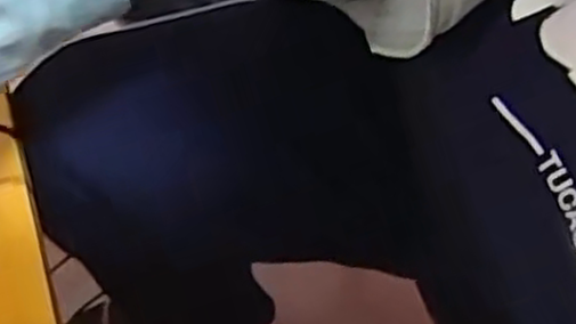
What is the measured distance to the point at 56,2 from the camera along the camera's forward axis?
12.35 inches

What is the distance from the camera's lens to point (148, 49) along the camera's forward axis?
445mm

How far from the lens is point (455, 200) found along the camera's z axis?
0.434m

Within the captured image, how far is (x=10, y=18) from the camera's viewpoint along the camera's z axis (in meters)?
0.300

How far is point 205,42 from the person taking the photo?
0.451 meters

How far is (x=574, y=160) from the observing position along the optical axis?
252 millimetres

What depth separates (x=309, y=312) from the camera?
0.856 meters

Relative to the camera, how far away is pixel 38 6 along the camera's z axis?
30.6 centimetres

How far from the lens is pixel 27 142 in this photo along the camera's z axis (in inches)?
17.13
